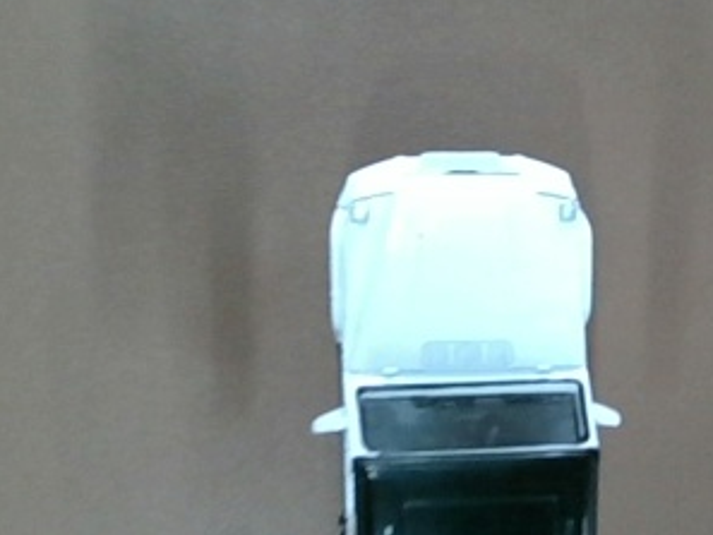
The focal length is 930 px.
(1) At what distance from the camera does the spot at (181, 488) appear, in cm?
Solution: 21.2
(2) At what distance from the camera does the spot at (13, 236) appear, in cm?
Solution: 20.5
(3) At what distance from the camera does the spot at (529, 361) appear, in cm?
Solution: 17.5
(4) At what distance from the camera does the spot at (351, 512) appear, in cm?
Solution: 16.2
